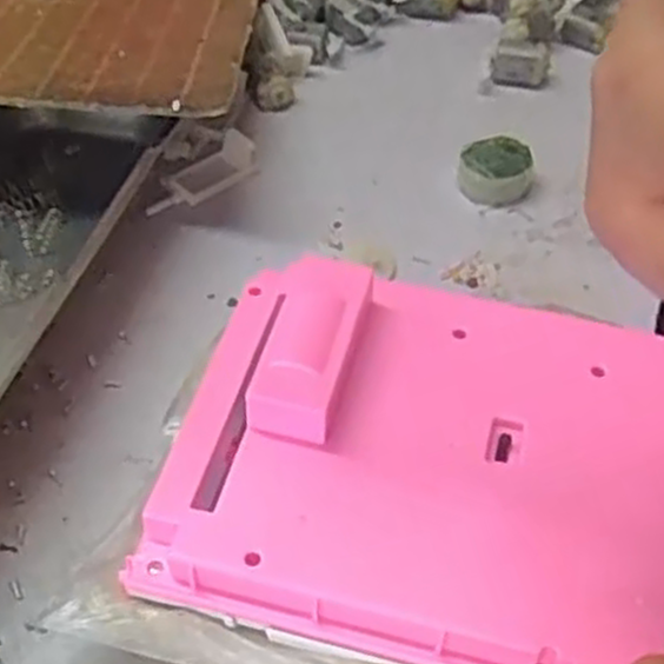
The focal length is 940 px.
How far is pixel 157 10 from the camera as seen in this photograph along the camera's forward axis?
48.3 cm

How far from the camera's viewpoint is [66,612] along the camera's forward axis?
26.1cm

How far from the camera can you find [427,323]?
12.18 inches

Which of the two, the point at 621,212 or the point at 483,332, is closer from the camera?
the point at 621,212

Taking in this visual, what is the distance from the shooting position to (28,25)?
46.4cm

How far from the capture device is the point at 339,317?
289 mm

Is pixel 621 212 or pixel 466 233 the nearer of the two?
pixel 621 212

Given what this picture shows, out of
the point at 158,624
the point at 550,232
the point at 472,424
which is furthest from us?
the point at 550,232

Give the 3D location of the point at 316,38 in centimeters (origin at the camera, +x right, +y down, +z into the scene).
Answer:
(-0.9, -15.3, 52.2)

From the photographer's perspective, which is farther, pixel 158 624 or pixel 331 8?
pixel 331 8

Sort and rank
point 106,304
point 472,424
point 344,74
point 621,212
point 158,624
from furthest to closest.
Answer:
point 344,74 > point 106,304 > point 472,424 > point 158,624 > point 621,212

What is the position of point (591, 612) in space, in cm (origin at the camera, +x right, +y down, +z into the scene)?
(6.7, 7.3, 23.9)

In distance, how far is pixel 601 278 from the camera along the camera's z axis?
0.414m

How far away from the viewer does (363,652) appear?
0.811 ft

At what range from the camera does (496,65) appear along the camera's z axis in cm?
51.4

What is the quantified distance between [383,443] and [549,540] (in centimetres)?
5.5

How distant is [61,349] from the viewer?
374mm

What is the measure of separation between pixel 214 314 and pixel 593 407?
0.555ft

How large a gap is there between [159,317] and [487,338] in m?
0.149

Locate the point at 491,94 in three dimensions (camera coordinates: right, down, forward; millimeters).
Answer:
(82, -121, 512)

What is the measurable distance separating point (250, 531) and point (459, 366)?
8.8 centimetres

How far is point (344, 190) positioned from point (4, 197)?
0.153 metres

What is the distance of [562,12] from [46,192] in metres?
0.299
